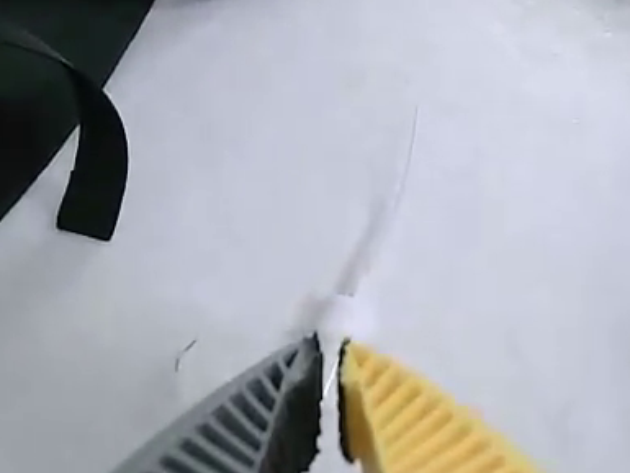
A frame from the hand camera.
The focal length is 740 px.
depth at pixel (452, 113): 13.8 inches
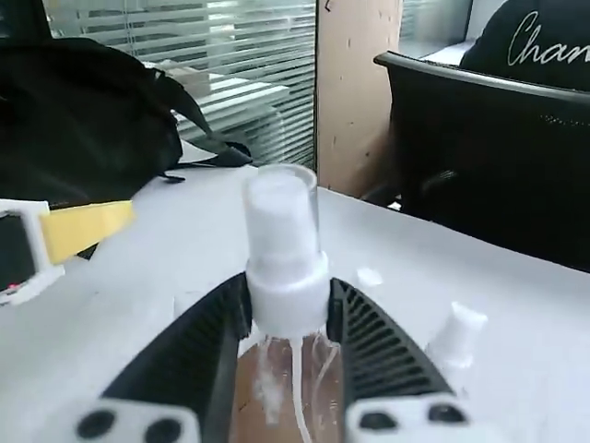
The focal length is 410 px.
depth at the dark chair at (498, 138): 19.3 inches
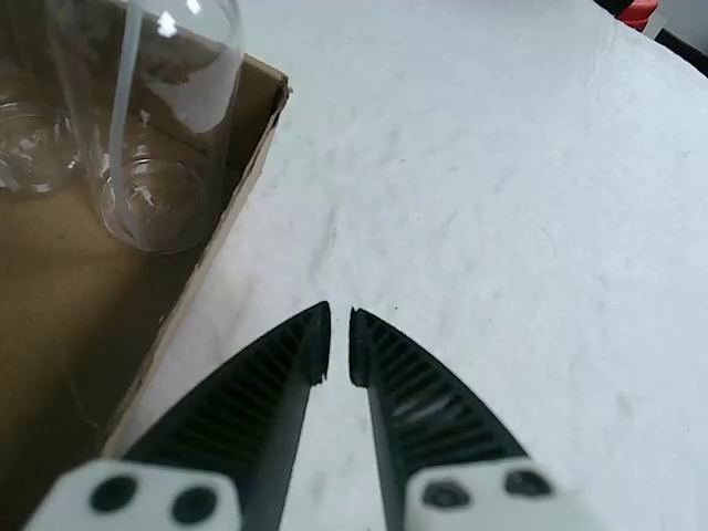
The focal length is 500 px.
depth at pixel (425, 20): 12.2 inches
